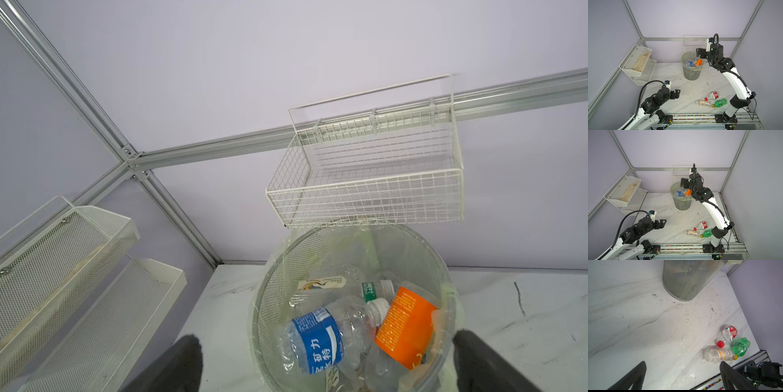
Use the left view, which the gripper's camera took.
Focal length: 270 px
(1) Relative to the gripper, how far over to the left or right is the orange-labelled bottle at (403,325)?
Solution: Roughly 0.101 m right for the orange-labelled bottle at (403,325).
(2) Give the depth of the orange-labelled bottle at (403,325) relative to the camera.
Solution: The depth is 0.325 m.
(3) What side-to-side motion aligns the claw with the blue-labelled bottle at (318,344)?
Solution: 0.003 m left, more or less.
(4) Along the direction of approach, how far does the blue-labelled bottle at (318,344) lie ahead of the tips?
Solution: I'd say 0.144 m.
